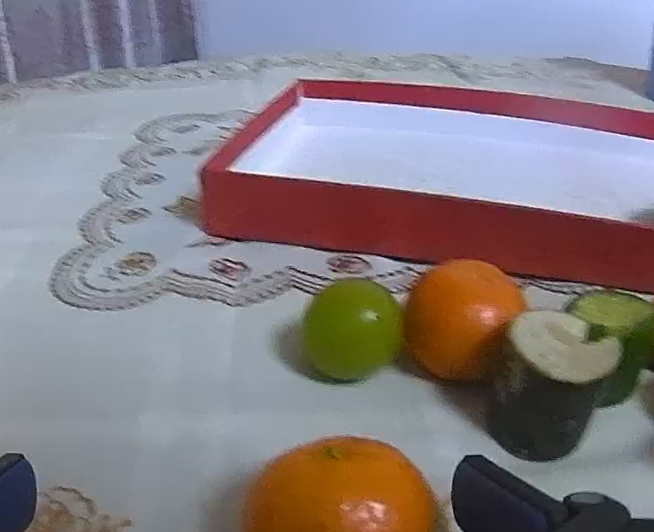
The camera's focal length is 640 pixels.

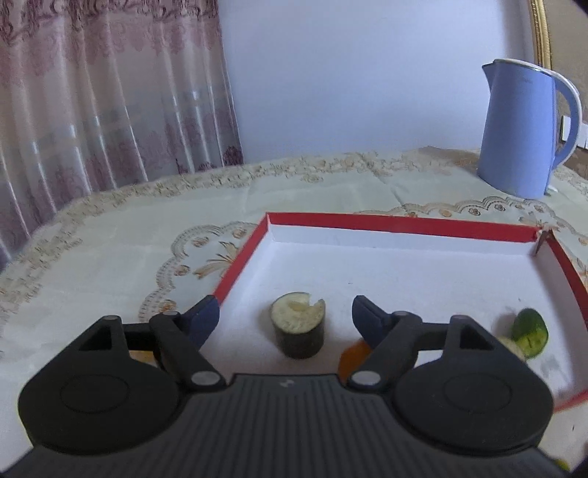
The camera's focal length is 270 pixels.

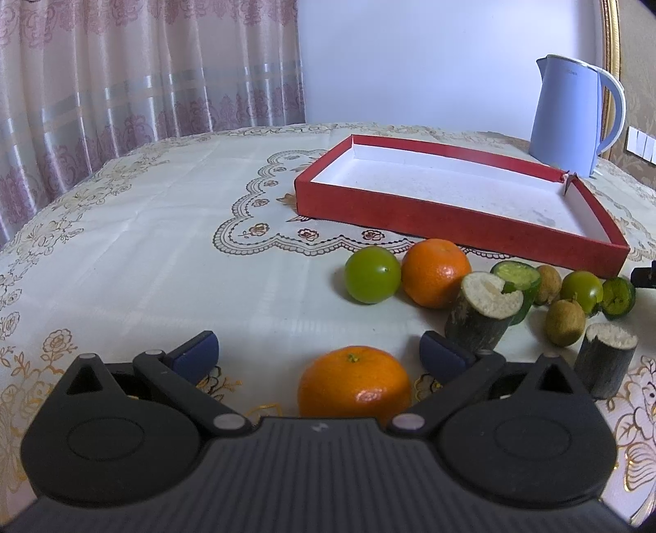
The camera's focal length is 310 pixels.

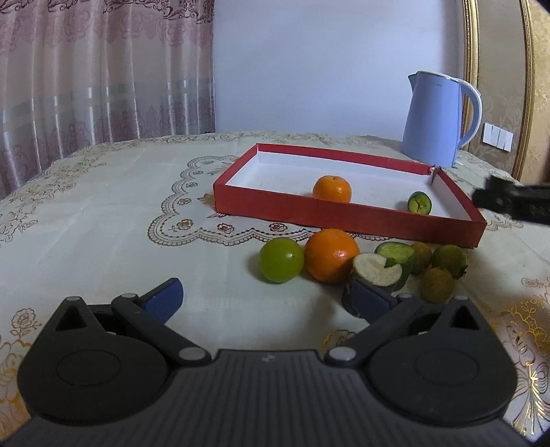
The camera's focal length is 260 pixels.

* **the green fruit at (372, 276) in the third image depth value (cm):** 17
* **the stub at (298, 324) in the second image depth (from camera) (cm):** 16
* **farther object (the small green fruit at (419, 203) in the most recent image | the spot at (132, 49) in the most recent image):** spot at (132, 49) in the most recent image
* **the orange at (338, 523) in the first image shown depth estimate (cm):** 12
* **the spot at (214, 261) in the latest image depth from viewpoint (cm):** 21
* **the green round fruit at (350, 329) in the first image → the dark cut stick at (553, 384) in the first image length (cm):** 7
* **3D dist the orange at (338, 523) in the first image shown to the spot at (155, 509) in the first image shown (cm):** 6
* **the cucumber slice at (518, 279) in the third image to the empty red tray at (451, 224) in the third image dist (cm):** 8
